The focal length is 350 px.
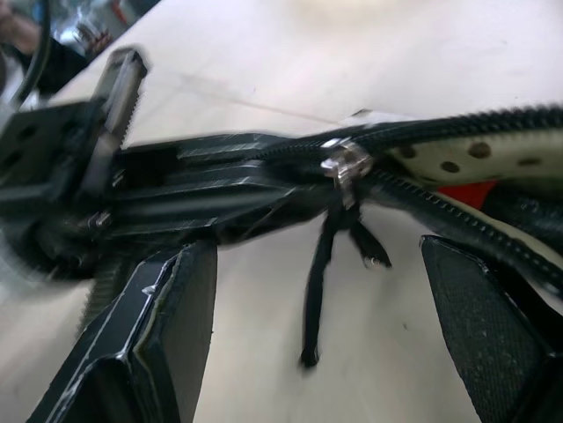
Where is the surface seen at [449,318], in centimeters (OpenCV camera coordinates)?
(4.2, 2.6, 8.3)

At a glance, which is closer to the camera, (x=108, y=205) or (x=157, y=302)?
(x=157, y=302)

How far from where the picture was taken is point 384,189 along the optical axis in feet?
0.277

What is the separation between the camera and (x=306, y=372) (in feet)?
0.446

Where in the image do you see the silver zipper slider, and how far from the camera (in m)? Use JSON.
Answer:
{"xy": [344, 164], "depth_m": 0.082}

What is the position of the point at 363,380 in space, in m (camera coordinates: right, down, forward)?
(0.031, 0.060, 0.122)

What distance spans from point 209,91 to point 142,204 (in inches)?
10.19

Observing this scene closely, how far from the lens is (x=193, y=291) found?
0.239ft

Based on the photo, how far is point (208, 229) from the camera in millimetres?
95

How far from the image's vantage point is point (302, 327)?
0.142 metres

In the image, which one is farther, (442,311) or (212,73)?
(212,73)

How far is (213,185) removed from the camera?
97mm

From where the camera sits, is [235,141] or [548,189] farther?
[235,141]

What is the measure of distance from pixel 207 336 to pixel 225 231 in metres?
0.028

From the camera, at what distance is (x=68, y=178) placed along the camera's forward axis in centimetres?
9.5

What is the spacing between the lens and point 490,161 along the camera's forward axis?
7.4 cm
